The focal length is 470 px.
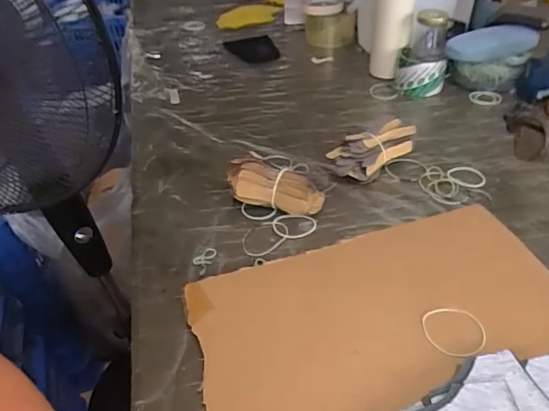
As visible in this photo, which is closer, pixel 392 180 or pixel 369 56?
pixel 392 180

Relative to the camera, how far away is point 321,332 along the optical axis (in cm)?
43.9

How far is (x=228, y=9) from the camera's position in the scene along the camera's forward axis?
1.204 m

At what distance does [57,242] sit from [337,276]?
0.671 meters

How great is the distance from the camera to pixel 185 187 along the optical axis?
0.635m

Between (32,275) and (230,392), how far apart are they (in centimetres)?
80.8

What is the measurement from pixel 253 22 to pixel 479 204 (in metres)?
0.770

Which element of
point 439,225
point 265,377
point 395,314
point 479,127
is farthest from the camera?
point 479,127

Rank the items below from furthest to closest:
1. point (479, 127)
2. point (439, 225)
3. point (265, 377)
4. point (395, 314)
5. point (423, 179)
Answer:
point (479, 127), point (423, 179), point (439, 225), point (395, 314), point (265, 377)

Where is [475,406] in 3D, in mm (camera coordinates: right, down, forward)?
(157, 158, 353)

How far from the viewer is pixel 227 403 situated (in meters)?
0.388

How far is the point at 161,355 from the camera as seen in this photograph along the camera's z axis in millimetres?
430

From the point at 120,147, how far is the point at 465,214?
118.9 centimetres

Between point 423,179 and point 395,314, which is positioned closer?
point 395,314

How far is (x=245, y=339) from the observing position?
43.6 cm

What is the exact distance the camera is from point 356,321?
1.463 ft

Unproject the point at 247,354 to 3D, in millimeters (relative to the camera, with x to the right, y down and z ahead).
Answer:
(-25, 138, 425)

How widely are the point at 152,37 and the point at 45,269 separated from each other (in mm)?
572

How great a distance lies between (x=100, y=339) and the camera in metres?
1.053

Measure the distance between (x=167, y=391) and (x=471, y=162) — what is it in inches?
19.80

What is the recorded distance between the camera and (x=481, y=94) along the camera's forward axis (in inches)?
31.21

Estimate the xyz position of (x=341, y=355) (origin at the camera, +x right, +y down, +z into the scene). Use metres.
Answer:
(0.061, 0.139, 0.421)
